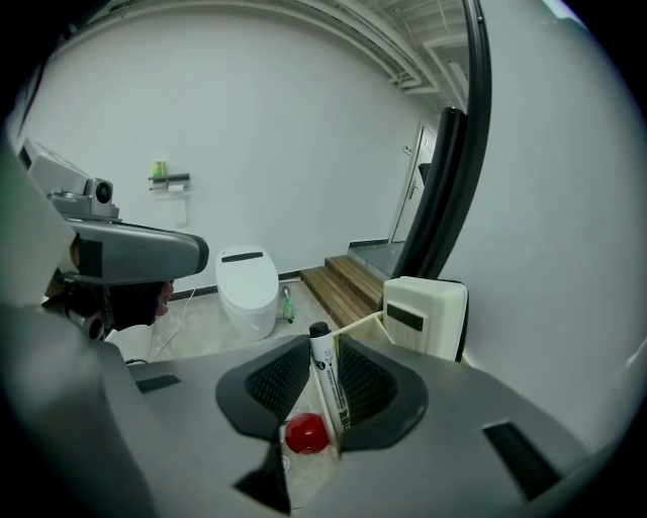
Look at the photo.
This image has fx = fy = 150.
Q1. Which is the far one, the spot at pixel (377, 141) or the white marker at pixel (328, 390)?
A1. the spot at pixel (377, 141)

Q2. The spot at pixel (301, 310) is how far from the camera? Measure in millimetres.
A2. approximately 1355 millimetres

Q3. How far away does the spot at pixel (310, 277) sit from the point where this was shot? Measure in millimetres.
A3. approximately 1645 millimetres

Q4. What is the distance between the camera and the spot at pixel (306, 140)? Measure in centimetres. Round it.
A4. approximately 109 centimetres

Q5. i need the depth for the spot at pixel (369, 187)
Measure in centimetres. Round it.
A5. approximately 170 centimetres

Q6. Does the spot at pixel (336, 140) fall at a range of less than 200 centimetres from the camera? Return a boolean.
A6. true

